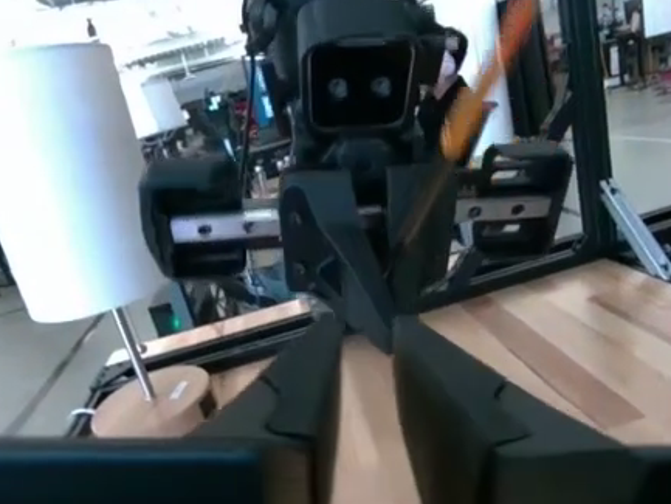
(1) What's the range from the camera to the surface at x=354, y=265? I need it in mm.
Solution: about 183 mm
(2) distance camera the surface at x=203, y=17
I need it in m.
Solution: about 4.559 m
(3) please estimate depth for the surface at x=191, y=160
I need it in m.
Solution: about 0.217 m
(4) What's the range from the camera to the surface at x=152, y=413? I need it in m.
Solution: about 0.553 m
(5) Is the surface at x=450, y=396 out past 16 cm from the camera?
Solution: nope
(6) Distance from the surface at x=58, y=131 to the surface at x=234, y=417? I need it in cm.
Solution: about 46.7 cm
